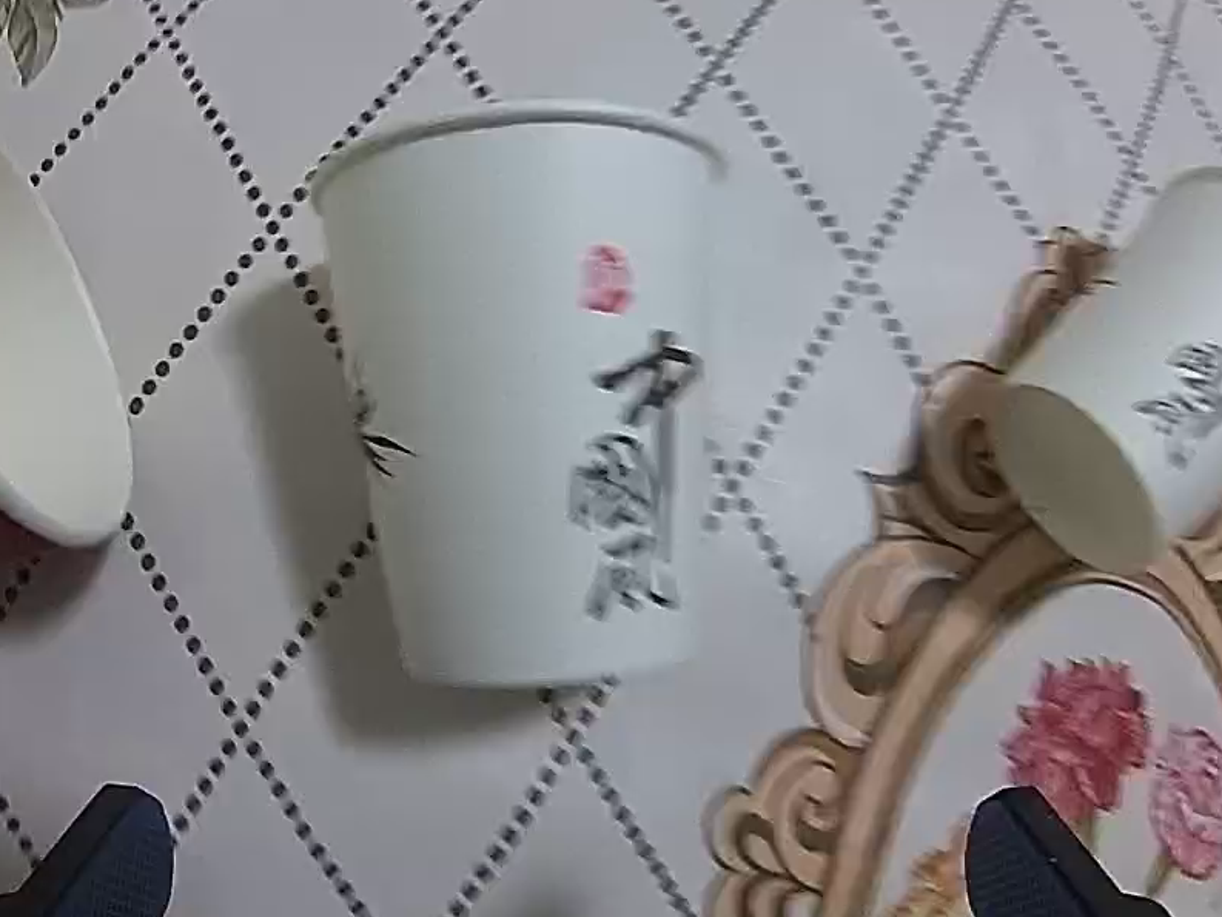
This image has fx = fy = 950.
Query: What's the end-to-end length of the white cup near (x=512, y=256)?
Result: 3.5 inches
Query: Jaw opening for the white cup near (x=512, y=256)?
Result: 2.2 inches
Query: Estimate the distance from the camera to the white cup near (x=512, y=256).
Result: 5.3 inches
